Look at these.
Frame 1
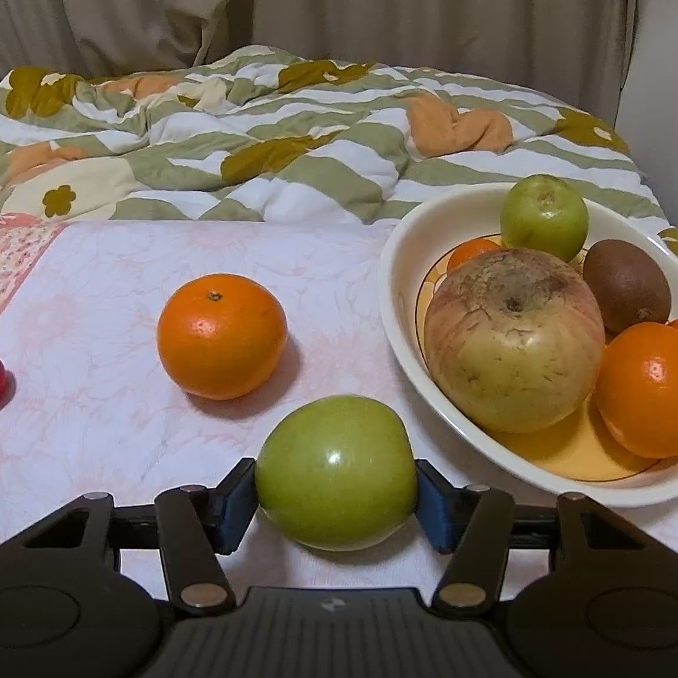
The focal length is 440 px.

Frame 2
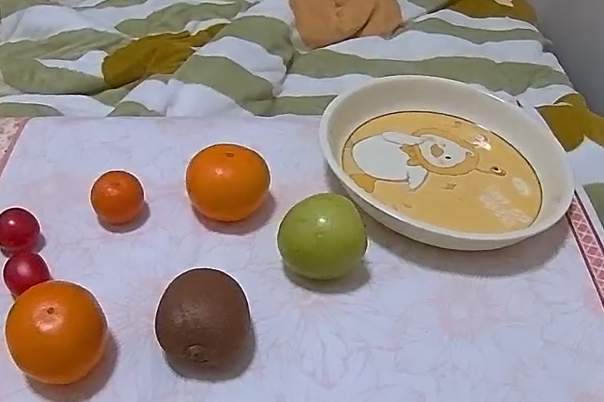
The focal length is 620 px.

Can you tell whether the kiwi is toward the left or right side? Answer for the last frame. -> left
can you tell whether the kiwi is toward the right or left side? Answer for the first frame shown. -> right
